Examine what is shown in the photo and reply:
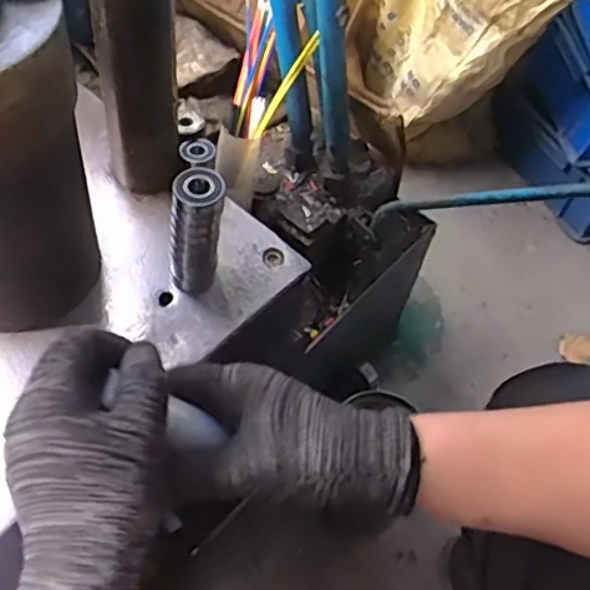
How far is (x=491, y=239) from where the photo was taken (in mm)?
1261

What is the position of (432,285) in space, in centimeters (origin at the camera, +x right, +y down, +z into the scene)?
(23.0, -1.9, 118.8)

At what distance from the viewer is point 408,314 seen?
1.149 metres

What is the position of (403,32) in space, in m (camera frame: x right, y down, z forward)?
(0.185, -0.444, 1.144)

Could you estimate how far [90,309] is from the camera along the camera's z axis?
590 mm

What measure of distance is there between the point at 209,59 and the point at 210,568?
2.039 feet

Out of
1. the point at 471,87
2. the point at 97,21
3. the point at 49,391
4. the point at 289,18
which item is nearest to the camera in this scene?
the point at 49,391

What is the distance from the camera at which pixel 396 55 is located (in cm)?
117.8

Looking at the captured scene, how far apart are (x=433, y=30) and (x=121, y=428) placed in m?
0.874

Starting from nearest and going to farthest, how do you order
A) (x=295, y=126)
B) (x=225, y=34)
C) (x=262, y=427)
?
(x=262, y=427), (x=295, y=126), (x=225, y=34)

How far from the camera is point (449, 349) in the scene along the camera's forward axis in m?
1.113

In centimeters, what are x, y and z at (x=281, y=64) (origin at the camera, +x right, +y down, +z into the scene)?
(-1.3, -23.7, 69.0)

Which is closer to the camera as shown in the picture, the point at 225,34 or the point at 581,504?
the point at 581,504

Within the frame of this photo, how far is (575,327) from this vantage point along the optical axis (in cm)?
115.7

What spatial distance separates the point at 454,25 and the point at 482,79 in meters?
0.095

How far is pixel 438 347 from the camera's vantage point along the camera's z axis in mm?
1115

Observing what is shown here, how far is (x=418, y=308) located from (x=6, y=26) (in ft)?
2.885

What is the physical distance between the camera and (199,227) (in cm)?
53.5

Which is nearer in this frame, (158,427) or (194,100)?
(158,427)

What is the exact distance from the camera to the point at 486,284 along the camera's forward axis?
1.168m

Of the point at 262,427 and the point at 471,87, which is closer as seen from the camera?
the point at 262,427

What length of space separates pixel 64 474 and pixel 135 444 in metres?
0.036

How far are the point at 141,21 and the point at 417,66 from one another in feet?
2.237
